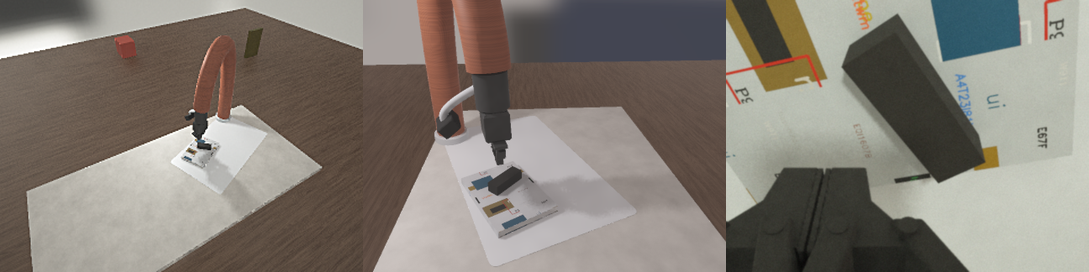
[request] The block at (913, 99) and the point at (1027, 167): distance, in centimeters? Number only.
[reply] 10.3
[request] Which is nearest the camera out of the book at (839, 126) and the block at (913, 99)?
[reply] block
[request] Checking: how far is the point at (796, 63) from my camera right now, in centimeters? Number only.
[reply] 16.2
